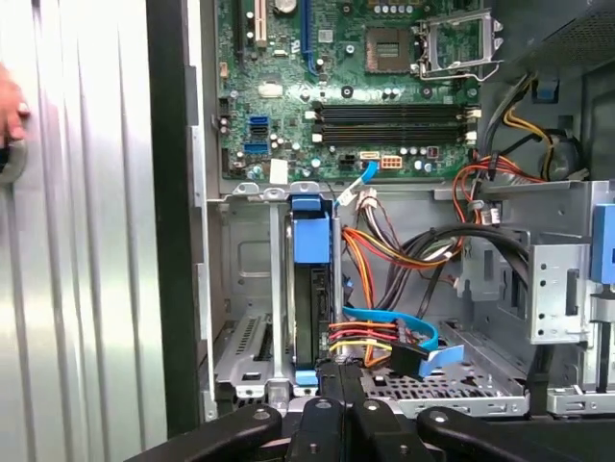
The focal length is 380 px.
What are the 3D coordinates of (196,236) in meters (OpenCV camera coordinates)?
(-0.062, 0.000, 0.212)

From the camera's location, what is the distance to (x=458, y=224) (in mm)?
312

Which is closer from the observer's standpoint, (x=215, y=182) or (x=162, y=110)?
(x=162, y=110)

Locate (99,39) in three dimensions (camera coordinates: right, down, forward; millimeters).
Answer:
(-201, -189, 363)

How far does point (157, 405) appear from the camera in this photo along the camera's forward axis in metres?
0.395

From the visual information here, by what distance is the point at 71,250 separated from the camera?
380 mm

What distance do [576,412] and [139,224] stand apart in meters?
0.381

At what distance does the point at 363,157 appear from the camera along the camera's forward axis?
13.86 inches

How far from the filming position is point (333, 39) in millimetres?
350

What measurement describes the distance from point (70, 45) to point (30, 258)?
21.3 centimetres

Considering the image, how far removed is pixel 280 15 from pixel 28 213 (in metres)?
0.312

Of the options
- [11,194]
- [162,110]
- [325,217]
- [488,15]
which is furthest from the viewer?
[11,194]

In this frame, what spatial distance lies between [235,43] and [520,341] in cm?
35.2

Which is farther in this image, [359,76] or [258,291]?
[258,291]

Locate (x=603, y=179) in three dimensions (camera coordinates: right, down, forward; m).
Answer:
(0.269, -0.051, 0.340)

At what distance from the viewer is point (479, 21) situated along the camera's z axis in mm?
338

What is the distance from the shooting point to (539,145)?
0.370 metres

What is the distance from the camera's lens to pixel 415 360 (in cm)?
16.9

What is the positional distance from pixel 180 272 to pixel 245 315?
0.599 feet

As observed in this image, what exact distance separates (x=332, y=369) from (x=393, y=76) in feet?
0.960

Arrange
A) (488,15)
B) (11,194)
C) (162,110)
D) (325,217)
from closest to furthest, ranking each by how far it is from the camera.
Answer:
1. (162,110)
2. (325,217)
3. (488,15)
4. (11,194)

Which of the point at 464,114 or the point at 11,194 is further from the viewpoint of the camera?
the point at 11,194

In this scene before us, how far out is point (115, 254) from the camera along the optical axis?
0.381m
